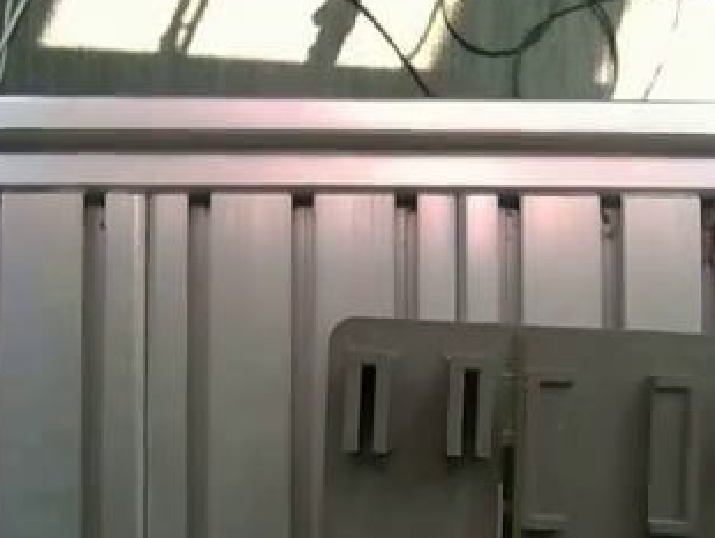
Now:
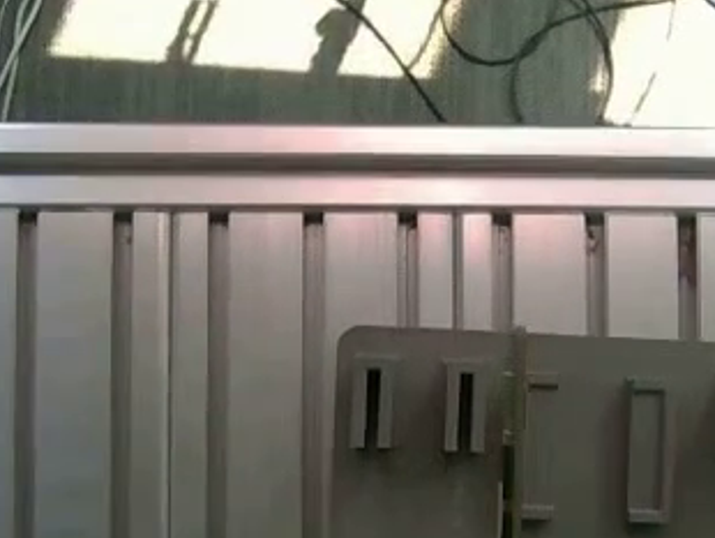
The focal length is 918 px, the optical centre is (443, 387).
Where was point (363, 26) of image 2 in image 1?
[361, 16]
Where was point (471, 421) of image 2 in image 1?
[476, 422]
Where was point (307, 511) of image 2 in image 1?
[296, 521]
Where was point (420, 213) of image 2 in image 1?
[420, 195]
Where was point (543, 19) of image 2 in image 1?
[546, 9]
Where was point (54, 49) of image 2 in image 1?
[44, 40]
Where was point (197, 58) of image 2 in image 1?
[191, 49]
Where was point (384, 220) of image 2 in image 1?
[380, 202]
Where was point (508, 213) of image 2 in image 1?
[516, 195]
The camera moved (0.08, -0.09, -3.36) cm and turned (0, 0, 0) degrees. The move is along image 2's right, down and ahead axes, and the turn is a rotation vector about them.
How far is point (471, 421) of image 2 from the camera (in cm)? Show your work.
In image 1: (476, 422)
Lens distortion: small
With the camera's turn undone = (476, 422) rotated by (0, 0, 0) degrees = (476, 422)
Disparity in x = 476 − 471 = 5 px, too small to triangulate
Estimated depth ≈ 35.8 cm
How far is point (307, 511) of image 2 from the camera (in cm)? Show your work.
In image 1: (296, 521)
Lens distortion: small
With the camera's turn undone = (296, 521) rotated by (0, 0, 0) degrees = (296, 521)
Disparity in x = 296 − 307 = -11 px
Pixels from centre = 296 − 443 = -147 px
Depth = (focal length × move right − pixels from centre × move ahead) / disparity = (918 × 0.08 − (-147) × (-3.36)) / (-11) = (73.44 − 493.92) / (-11) = -420.48 / (-11) = 38.2 cm
